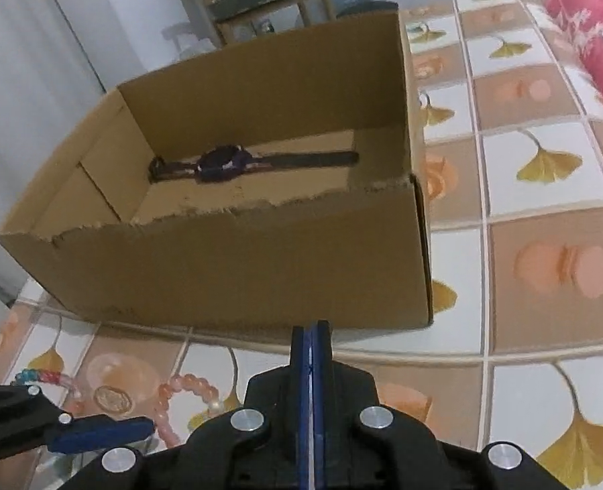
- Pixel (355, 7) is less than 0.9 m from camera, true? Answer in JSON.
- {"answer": false}
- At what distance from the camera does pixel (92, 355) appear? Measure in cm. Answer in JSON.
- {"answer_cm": 29.5}
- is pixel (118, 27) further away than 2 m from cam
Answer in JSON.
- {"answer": false}
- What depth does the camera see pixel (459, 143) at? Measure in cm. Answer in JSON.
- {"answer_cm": 32.1}
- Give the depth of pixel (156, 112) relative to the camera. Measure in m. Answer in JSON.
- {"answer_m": 0.405}
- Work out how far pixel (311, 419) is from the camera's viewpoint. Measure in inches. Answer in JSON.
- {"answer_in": 3.3}
